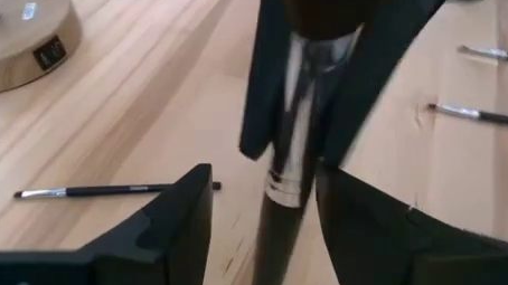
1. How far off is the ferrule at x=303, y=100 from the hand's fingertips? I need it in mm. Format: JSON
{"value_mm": 39}
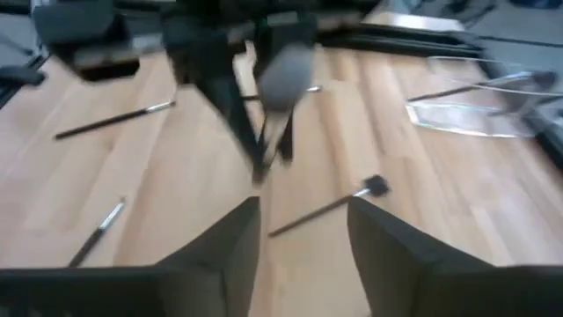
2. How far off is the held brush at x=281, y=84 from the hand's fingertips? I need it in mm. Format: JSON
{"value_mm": 74}
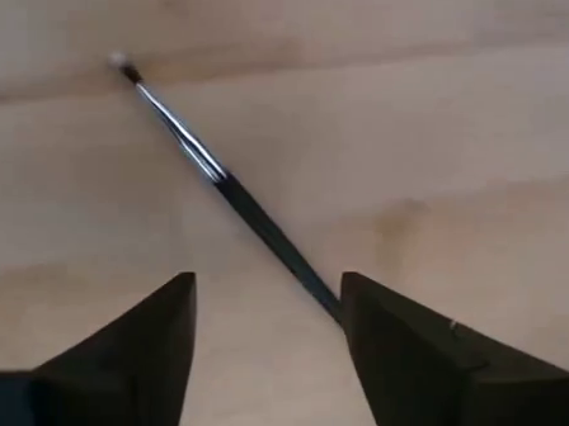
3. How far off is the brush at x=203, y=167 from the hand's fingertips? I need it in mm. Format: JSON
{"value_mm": 42}
